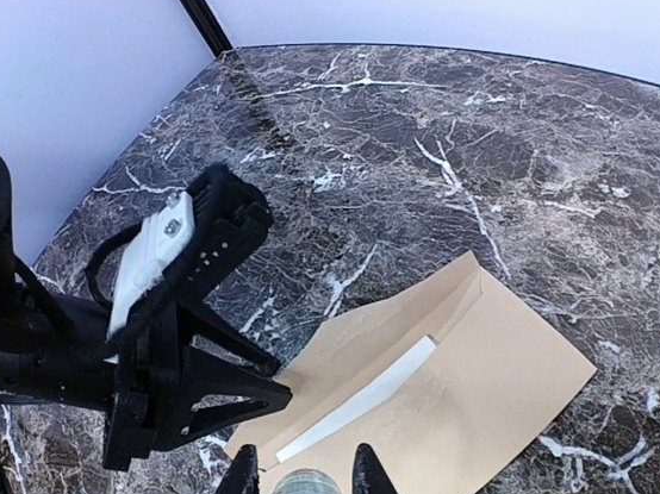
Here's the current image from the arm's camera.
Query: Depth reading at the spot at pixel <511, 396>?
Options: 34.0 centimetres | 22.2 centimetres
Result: 22.2 centimetres
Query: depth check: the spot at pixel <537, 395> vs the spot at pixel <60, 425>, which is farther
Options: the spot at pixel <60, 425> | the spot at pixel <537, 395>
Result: the spot at pixel <60, 425>
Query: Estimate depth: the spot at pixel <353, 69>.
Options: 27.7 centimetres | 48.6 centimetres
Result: 48.6 centimetres
